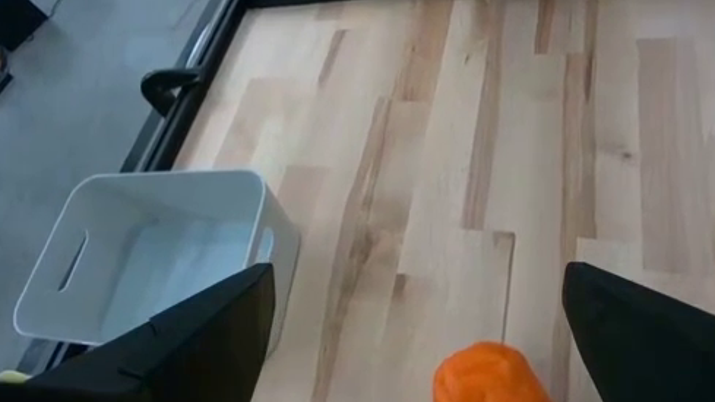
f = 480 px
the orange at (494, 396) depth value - 25.6cm
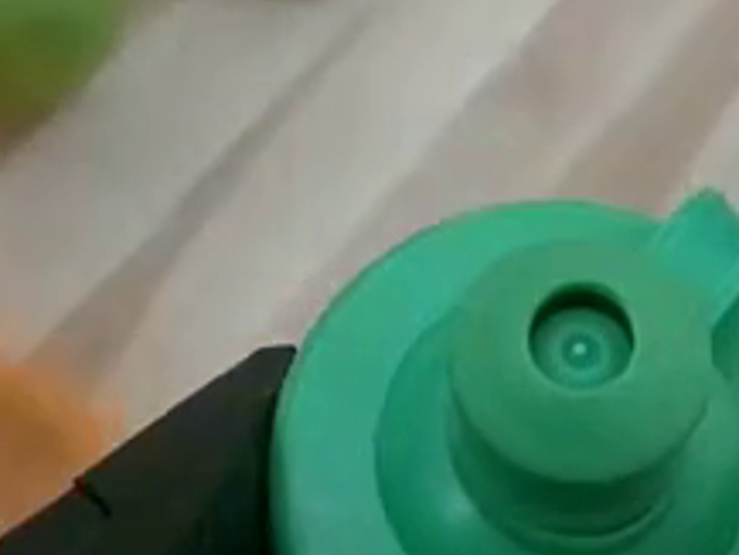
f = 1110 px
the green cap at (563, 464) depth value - 7.1cm
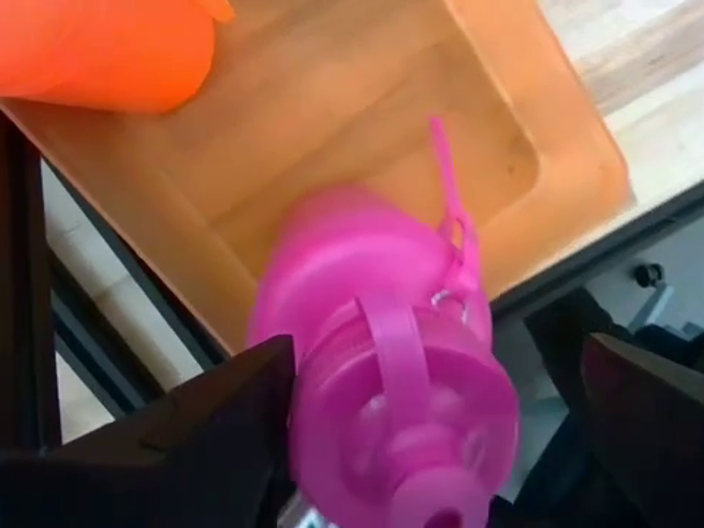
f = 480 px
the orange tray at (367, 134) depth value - 25.1cm
